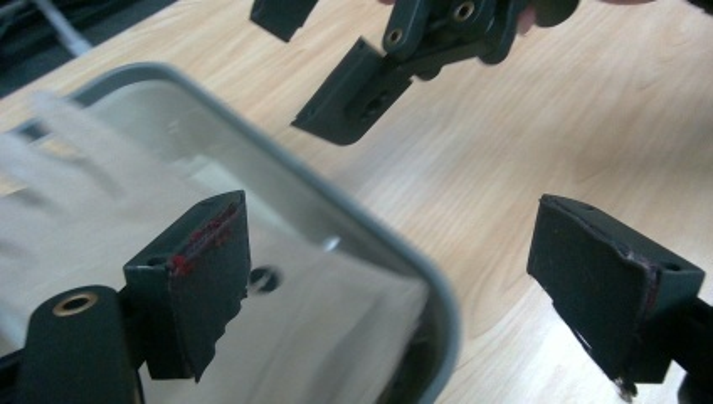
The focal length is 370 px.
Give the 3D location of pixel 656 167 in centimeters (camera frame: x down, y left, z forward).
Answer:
(-2.7, -23.1, 27.9)

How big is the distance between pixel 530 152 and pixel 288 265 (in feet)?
0.729

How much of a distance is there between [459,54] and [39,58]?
71.54 inches

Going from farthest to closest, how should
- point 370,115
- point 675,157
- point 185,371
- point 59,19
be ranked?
1. point 59,19
2. point 675,157
3. point 370,115
4. point 185,371

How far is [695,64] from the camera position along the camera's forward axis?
13.12 inches

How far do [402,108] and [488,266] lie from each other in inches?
6.21

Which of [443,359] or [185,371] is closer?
[185,371]

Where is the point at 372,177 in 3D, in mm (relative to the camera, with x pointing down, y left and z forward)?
(-20, -12, 289)

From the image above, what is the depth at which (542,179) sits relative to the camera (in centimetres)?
28.0

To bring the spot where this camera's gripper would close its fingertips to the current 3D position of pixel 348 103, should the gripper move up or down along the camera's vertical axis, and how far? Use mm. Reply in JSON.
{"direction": "up", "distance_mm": 41}

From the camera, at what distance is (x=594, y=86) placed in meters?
0.327

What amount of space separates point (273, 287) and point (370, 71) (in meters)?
0.104

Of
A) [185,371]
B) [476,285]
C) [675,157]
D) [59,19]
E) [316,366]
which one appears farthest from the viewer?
[59,19]

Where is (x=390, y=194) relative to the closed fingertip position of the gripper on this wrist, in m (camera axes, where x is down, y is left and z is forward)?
(-0.014, -0.017, 0.167)

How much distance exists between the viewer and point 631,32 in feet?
1.186

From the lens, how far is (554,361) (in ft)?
0.703

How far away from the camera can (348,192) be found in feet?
0.929

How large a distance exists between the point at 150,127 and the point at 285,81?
134 mm

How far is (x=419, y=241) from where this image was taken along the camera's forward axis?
0.259 m

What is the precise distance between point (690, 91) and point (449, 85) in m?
0.207

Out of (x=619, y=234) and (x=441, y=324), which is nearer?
(x=619, y=234)

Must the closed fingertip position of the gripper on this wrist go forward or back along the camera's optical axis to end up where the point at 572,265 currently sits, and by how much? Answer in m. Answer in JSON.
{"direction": "back", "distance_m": 0.030}

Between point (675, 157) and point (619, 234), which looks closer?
point (619, 234)

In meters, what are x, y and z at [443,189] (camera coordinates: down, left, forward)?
(-0.010, -0.066, 0.280)

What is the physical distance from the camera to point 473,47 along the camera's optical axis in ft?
0.352

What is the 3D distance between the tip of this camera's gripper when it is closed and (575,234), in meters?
0.051

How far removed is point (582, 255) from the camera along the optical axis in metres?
0.080
